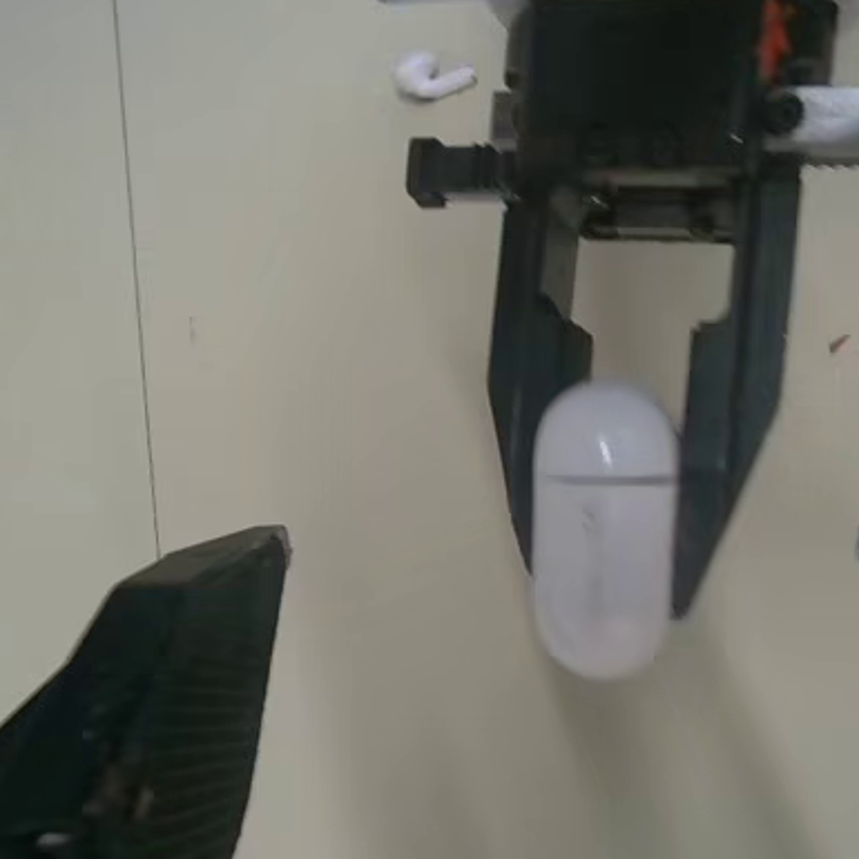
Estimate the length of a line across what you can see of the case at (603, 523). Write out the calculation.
Physical size ≈ 4.8 cm
Edges: (598, 679), (608, 382)
Size in pixels = √((608 − 598)² + (679 − 382)²) = 297 px
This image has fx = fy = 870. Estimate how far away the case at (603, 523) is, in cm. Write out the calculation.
Distance = focal length × physical size / size in pixels = 870 × 4.8 / 297 = 14.1 cm
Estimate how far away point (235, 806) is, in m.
0.079
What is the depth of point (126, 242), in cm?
36.2
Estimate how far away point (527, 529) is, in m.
0.142
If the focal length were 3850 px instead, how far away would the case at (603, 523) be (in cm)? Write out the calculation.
Distance = focal length × physical size / size in pixels = 3850 × 4.8 / 297 = 62.2 cm
